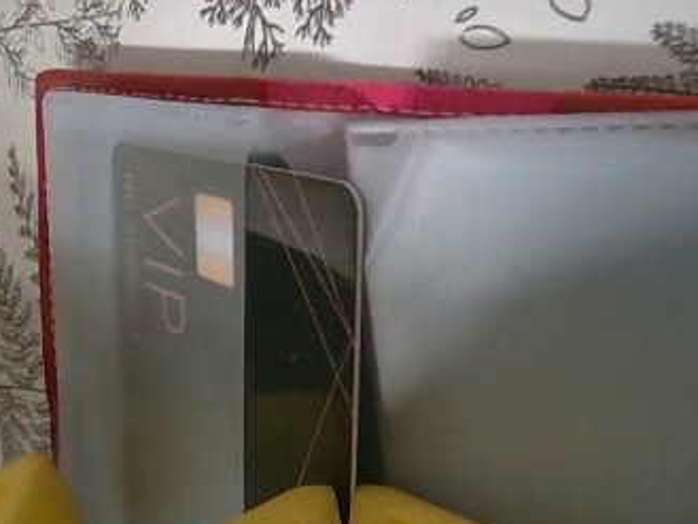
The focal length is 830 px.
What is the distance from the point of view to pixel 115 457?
136 millimetres

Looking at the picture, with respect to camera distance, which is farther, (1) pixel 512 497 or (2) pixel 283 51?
(2) pixel 283 51

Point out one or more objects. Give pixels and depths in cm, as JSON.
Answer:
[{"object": "black card", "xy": [298, 342], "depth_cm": 10.0}]

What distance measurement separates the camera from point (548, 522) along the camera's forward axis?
0.273 ft

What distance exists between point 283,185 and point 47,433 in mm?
102

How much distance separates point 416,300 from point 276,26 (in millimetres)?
45

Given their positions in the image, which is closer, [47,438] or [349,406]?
[349,406]

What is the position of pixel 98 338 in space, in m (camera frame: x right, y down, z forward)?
(-0.040, 0.012, 0.134)

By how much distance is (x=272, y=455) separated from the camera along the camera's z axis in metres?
0.106

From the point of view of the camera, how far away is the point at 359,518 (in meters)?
0.083

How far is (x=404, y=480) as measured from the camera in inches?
3.73

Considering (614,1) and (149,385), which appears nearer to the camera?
(614,1)

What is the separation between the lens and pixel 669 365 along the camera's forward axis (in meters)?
0.072

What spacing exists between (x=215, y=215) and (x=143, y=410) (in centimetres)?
3.7

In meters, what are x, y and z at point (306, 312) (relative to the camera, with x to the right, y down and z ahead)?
(-0.005, 0.006, 0.098)

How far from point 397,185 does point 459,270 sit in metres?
0.011

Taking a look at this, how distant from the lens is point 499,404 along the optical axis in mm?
84

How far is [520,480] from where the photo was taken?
0.277 ft
